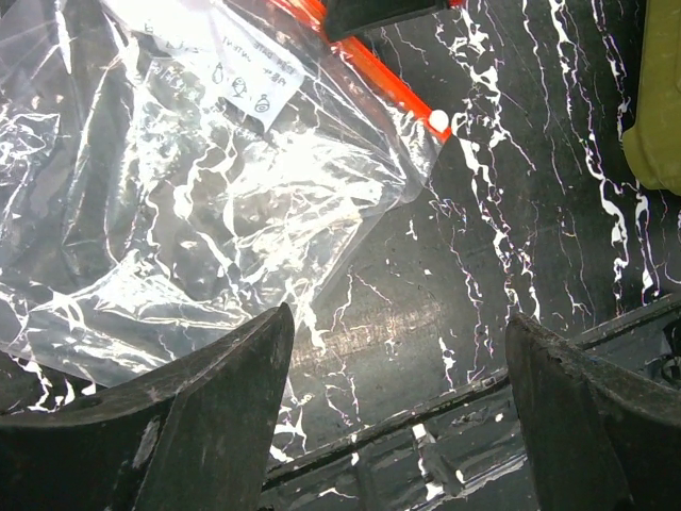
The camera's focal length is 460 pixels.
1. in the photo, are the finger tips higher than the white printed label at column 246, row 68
No.
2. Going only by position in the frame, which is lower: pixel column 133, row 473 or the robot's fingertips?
In the frame, pixel column 133, row 473 appears lower than the robot's fingertips.
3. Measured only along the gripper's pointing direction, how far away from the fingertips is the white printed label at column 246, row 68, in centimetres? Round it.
It's 21 centimetres.
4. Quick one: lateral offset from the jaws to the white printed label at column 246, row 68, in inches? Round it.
4 inches left or so.
